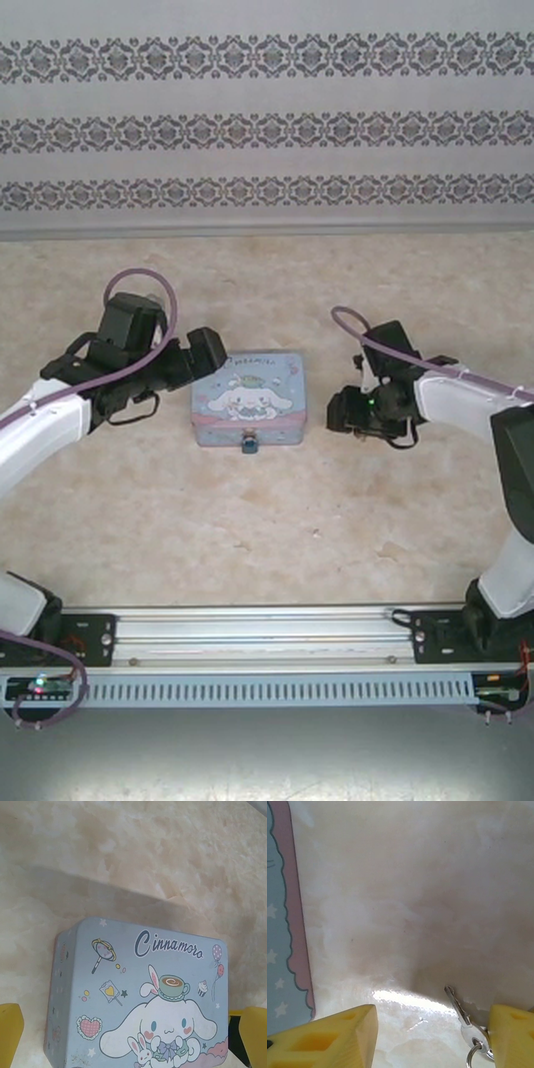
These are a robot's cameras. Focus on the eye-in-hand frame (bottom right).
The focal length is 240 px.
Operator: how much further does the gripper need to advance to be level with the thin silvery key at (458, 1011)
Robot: roughly 5 mm
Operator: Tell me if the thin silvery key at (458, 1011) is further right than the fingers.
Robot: yes
